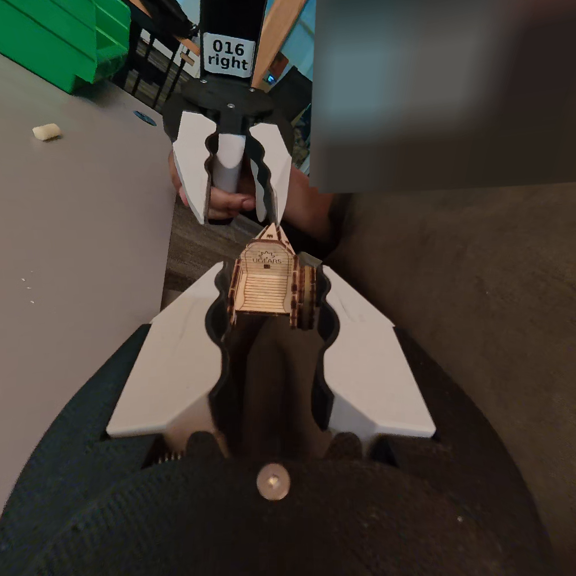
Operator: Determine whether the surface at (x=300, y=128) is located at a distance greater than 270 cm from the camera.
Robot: Yes
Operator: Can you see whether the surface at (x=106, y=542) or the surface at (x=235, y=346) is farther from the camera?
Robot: surface at (x=235, y=346)
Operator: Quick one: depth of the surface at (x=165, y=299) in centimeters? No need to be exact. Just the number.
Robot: 21
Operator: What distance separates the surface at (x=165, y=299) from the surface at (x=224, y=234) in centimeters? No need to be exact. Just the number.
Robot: 117
